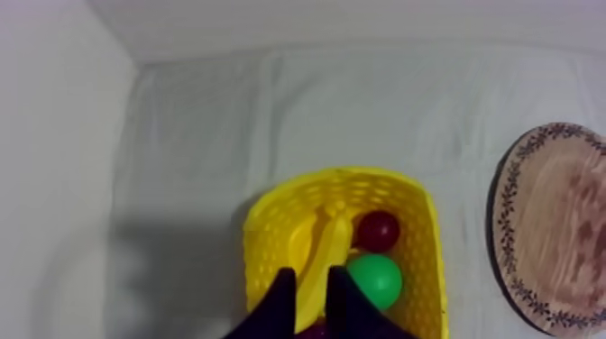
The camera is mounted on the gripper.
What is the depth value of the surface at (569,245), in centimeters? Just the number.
37.3
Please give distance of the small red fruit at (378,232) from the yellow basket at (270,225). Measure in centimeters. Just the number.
11.8
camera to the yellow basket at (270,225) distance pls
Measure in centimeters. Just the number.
36.7
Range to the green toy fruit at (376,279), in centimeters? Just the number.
34.1
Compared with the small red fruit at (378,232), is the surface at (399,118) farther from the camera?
yep
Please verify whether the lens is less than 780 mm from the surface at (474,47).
yep
